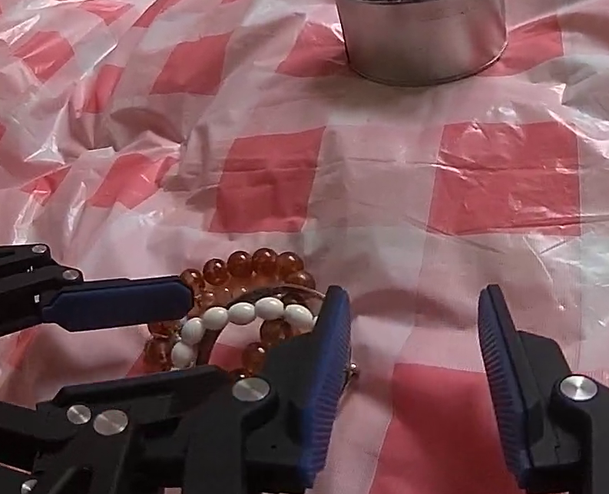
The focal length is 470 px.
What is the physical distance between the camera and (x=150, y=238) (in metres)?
0.241

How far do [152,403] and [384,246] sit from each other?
0.361 ft

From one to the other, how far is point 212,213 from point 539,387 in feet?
0.605

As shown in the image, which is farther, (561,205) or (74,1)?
(74,1)

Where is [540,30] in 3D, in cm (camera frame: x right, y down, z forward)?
(12.8, -12.1, 21.9)

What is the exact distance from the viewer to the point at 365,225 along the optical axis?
7.20 inches

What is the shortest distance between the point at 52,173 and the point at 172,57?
132 millimetres

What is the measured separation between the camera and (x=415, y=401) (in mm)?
135

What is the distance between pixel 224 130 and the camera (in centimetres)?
26.0

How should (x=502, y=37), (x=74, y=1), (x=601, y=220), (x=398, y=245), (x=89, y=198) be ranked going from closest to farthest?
(x=601, y=220)
(x=398, y=245)
(x=502, y=37)
(x=89, y=198)
(x=74, y=1)

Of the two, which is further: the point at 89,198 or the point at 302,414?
the point at 89,198

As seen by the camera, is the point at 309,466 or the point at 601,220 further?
the point at 601,220

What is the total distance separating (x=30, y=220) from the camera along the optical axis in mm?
301

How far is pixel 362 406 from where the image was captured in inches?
5.68

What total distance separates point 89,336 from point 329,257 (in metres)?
0.118

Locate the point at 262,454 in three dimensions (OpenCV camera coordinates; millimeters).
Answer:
(-8, 34, 73)

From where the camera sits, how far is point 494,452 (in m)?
0.111

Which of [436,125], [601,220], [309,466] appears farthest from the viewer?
[436,125]

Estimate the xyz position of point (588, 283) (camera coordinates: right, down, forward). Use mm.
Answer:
(89, 14, 131)

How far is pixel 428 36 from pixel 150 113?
0.202 m

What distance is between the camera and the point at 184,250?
0.227 metres

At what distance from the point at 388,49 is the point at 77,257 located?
0.203 metres

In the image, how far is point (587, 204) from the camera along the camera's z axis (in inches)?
5.73
